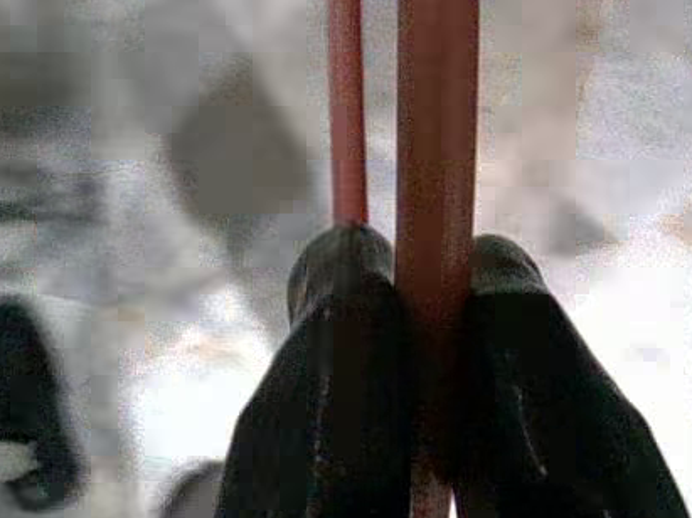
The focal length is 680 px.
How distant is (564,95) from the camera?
589mm

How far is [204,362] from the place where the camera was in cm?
66.3

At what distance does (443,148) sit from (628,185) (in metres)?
0.58

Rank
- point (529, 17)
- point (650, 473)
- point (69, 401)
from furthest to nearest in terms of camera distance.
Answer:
point (69, 401) → point (529, 17) → point (650, 473)

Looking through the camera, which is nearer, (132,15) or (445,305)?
(445,305)

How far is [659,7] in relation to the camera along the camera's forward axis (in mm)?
581

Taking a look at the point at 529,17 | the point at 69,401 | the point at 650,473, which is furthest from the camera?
the point at 69,401

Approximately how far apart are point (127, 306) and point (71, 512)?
218mm

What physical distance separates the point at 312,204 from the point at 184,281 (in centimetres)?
14.1

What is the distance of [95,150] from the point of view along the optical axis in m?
0.62

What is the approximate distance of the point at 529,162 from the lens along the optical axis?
1.956 feet

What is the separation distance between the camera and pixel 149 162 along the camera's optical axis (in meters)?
0.61

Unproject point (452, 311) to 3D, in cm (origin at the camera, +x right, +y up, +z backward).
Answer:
(1.2, -0.6, -7.7)

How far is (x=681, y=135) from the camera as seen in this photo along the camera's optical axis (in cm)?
59.3

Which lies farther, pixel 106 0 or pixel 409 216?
pixel 106 0

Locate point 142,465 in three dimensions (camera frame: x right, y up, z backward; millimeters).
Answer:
(-198, -201, -676)

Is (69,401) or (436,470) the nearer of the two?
(436,470)

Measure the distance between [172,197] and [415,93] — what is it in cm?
56.6

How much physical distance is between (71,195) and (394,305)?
609 millimetres

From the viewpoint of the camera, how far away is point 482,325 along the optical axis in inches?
2.85

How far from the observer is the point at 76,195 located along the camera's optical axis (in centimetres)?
62.3

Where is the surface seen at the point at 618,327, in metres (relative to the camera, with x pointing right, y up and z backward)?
(0.248, -0.062, -0.616)

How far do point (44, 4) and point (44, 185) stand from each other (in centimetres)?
16.8
